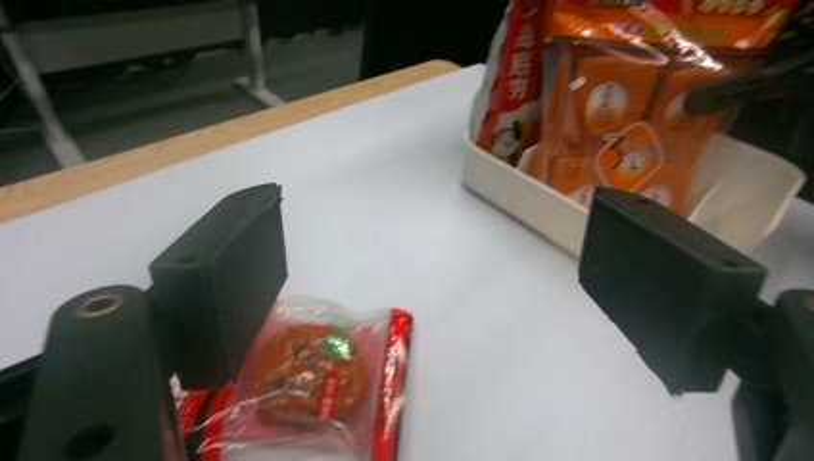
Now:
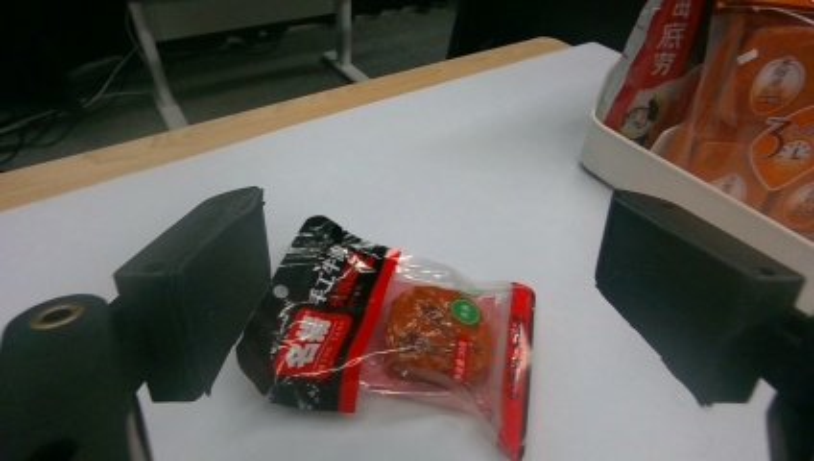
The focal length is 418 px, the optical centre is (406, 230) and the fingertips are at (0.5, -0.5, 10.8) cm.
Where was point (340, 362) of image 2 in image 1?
[202, 419]
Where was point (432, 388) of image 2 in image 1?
[300, 432]
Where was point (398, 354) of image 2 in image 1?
[264, 401]
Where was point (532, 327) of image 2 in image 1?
[408, 354]
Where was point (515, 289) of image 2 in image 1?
[393, 315]
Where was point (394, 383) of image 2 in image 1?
[261, 431]
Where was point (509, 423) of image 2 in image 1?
[379, 456]
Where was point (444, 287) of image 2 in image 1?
[318, 323]
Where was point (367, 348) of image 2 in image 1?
[231, 400]
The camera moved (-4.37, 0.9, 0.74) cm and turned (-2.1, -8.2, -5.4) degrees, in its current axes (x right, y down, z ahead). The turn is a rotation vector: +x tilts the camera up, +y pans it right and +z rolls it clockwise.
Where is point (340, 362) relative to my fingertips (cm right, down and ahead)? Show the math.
Match in image 1: (202, 419)
Lens distortion: small
Without the rotation = (202, 419) rotated by (2.1, 8.2, 5.4) degrees = (259, 375)
Disparity in x = 259 - 340 = -81 px
Pixels from centre = 259 - 406 = -147 px
Depth = (focal length * move right - pixels from centre * move ahead) / disparity = (418 * (-4.37) - (-147) * 0.74) / (-81) = (-1826.66 - (-108.78)) / (-81) = -1717.88 / (-81) = 21.2 cm
Right of the camera = (x - centre x) * depth / focal length = (340 - 406) * 21.2 / 418 = -3.3 cm
Down from the camera = (y - centre y) * depth / focal length = (362 - 230) * 21.2 / 418 = 6.7 cm
From the fingertips = (right, down, depth) - fingertips = (-3.3, 6.7, 21.2) - (0.5, -0.5, 10.8) = (-3.8, 7.2, 10.4) cm
Between the fingers? no
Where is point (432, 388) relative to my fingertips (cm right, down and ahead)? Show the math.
Match in image 1: (300, 432)
Lens distortion: small
Without the rotation = (300, 432) rotated by (2.1, 8.2, 5.4) degrees = (346, 401)
Disparity in x = 346 - 432 = -86 px
Pixels from centre = 346 - 406 = -60 px
Depth = (focal length * move right - pixels from centre * move ahead) / disparity = (418 * (-4.37) - (-60) * 0.74) / (-86) = (-1826.66 - (-44.4)) / (-86) = -1782.26 / (-86) = 20.7 cm
Right of the camera = (x - centre x) * depth / focal length = (432 - 406) * 20.7 / 418 = 1.3 cm
Down from the camera = (y - centre y) * depth / focal length = (388 - 230) * 20.7 / 418 = 7.8 cm
From the fingertips = (right, down, depth) - fingertips = (1.3, 7.8, 20.7) - (0.5, -0.5, 10.8) = (0.8, 8.3, 9.9) cm
Between the fingers? no
